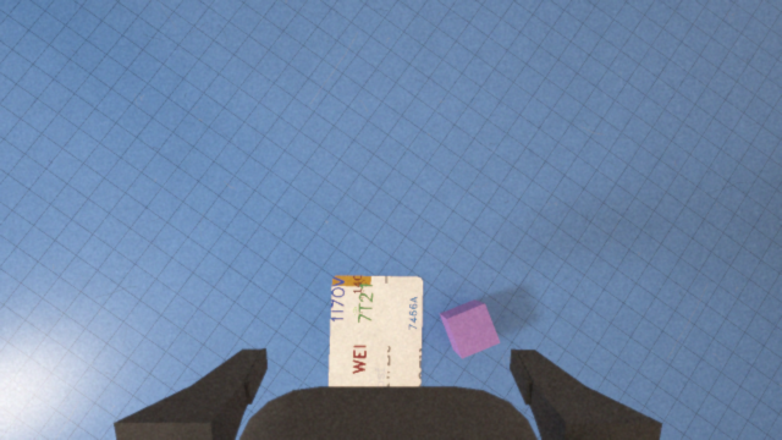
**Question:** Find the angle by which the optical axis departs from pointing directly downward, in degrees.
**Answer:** 6

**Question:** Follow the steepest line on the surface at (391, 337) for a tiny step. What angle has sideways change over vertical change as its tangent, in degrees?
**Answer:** 90

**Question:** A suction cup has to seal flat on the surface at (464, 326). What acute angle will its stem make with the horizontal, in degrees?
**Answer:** 90

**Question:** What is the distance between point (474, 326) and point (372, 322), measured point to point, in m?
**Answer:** 0.060

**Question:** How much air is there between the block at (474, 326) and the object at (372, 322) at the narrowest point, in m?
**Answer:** 0.011

